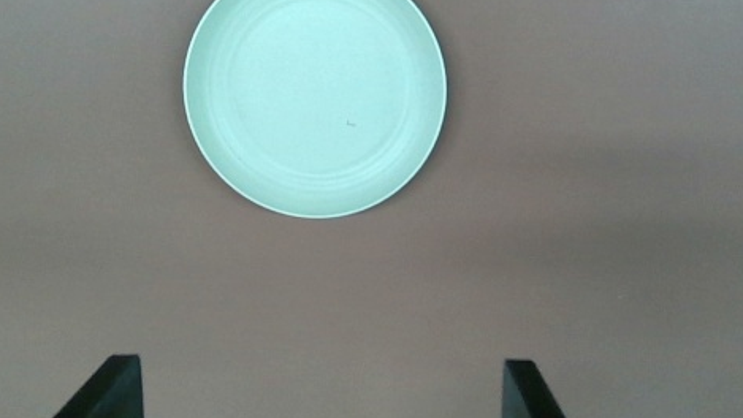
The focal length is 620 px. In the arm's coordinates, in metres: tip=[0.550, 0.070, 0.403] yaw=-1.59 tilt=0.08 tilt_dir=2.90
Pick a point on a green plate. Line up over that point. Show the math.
Green plate: at (317, 68)
Where the gripper would land: (359, 130)
Offset right in the picture: about -0.037 m
Offset up in the picture: about 0.055 m
Picture right, in the arm's axes = (cos(yaw), sin(yaw)) = (cos(-1.59), sin(-1.59)) = (-0.019, -1.000)
Picture up, in the arm's axes = (-sin(yaw), cos(yaw)) = (1.000, -0.019)
Move = offset right * picture right + offset up * picture up = -0.037 * (-0.019, -1.000) + 0.055 * (1.000, -0.019) = (0.056, 0.036) m
Goal = tip + move = (0.550, 0.070) + (0.056, 0.036) = (0.606, 0.106) m
Length of the move = sqrt(0.056^2 + 0.036^2) = 0.067 m
Lined up before the move (within 0.02 m)? 0.067 >= 0.02, so no
